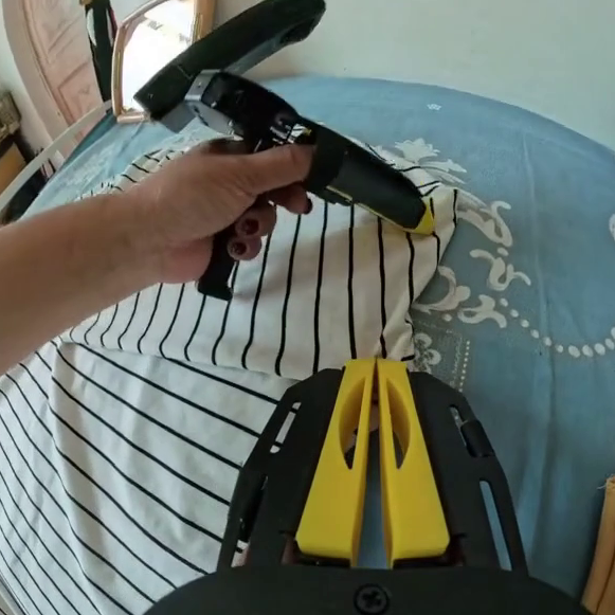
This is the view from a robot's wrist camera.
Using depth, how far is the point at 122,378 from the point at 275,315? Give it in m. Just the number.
0.155
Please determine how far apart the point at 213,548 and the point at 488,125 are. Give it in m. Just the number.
0.642
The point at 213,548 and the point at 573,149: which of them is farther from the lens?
point at 573,149
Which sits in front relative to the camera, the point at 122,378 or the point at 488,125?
point at 122,378
